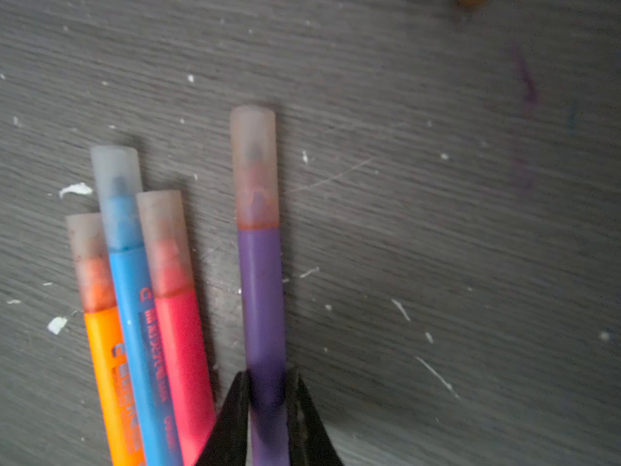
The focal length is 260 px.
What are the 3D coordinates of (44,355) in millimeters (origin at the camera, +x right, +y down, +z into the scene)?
(-128, 55, 107)

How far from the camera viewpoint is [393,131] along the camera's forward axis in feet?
0.301

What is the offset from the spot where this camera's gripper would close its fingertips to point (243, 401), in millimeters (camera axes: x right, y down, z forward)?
(-4, -5, -18)

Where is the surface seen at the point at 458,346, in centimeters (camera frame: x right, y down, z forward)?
(5.1, 3.8, 10.1)

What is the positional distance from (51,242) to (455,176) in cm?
16.2

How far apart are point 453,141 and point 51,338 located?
0.184 m

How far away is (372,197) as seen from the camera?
95 mm

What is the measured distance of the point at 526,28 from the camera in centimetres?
8.8

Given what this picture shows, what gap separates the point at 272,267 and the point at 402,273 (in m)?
0.046

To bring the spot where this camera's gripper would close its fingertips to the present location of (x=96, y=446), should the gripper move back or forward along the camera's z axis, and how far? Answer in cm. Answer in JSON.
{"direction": "forward", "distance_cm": 2.0}

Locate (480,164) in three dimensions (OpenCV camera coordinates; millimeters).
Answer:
(53, -20, 93)

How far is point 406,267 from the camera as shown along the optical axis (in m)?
0.098

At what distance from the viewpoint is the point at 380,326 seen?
3.96 inches

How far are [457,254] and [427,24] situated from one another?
0.227 feet

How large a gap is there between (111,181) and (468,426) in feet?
0.506

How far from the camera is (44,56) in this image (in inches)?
3.52

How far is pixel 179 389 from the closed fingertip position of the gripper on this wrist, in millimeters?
35

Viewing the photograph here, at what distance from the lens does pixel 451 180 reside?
0.307ft

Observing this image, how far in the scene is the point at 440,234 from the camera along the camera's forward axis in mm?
96

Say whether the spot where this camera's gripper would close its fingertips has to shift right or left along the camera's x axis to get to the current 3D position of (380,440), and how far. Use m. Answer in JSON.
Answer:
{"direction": "right", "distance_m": 0.042}

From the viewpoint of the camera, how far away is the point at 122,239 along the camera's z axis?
86 millimetres

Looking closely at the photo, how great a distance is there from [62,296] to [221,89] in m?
0.111
